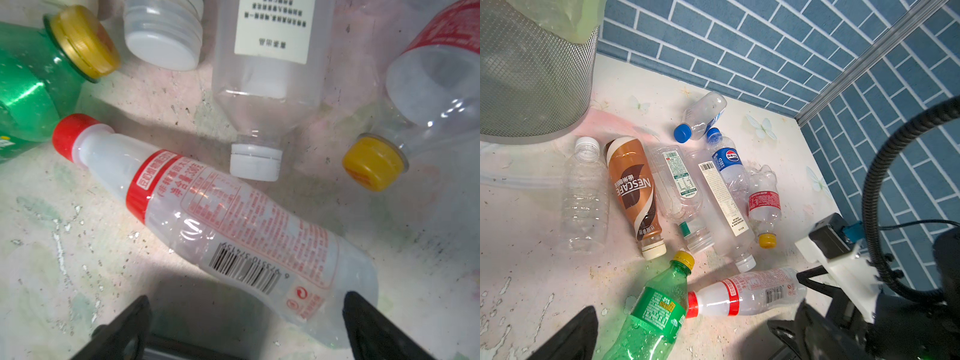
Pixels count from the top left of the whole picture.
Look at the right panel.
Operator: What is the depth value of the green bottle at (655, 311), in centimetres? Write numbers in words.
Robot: Twenty centimetres.
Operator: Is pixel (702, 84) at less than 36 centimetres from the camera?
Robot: No.
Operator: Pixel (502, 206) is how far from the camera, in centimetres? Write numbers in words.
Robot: Twenty-one centimetres.
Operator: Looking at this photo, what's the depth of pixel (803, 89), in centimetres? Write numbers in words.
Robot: Seventy-five centimetres.
